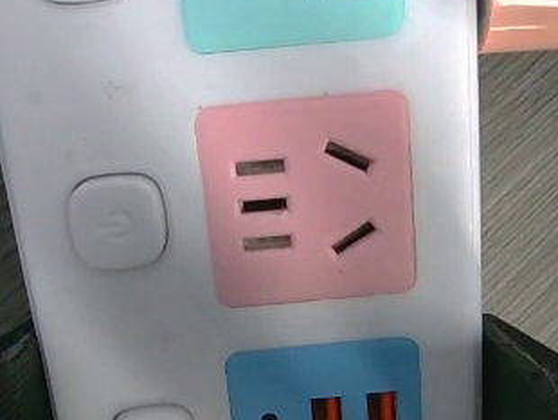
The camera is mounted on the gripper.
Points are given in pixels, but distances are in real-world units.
The vector from pixel <384, 228> to pixel <452, 195> has a length of 0.5 inches.
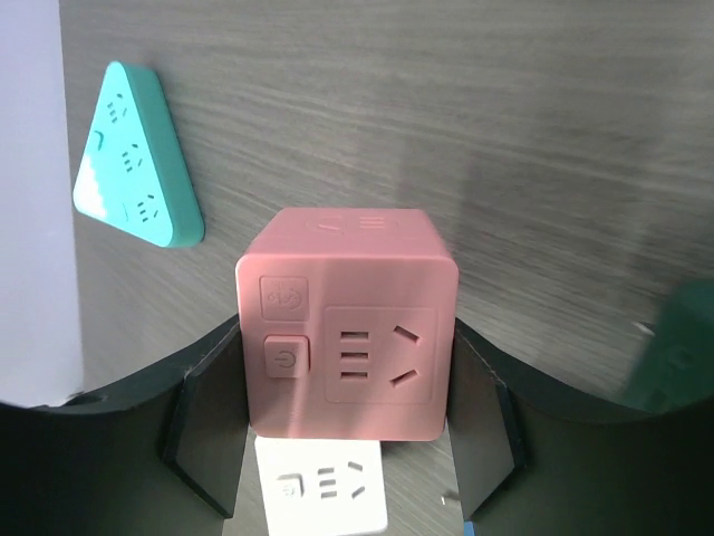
The vector from pixel <529, 72> to pixel <663, 134> has a length of 2.1 inches.
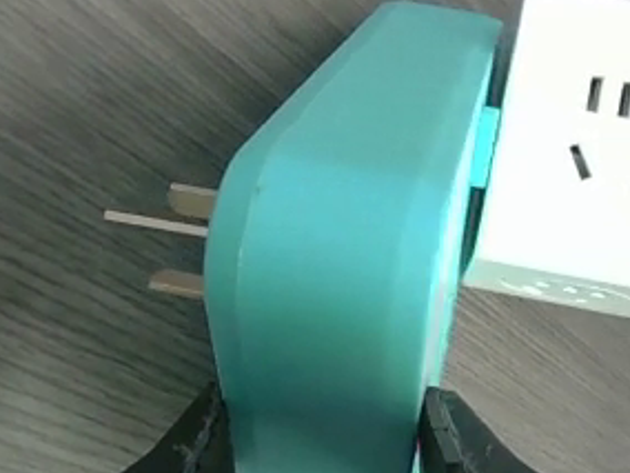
The vector from pixel <466, 158> to pixel <577, 349> has a length of 7.1 inches.
